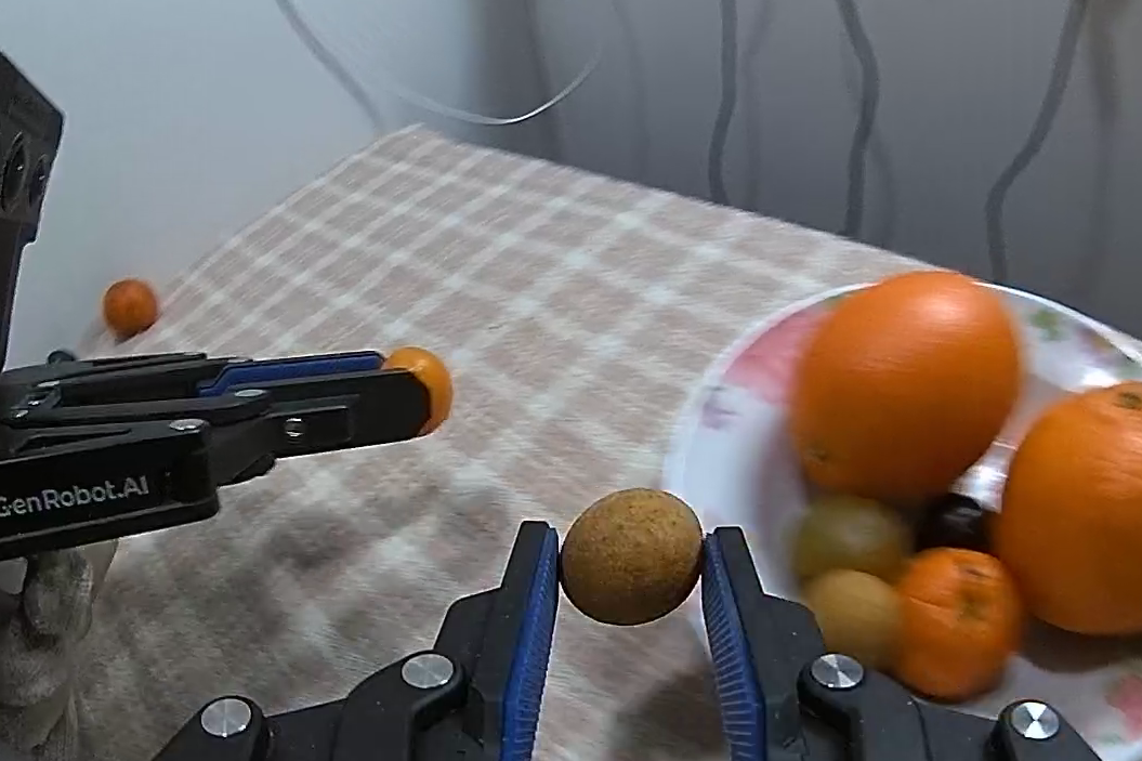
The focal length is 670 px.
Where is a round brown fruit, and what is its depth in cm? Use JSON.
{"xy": [631, 556], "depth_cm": 11.1}
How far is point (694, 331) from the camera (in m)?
0.271
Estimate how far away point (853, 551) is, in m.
0.156
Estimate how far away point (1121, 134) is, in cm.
31.4
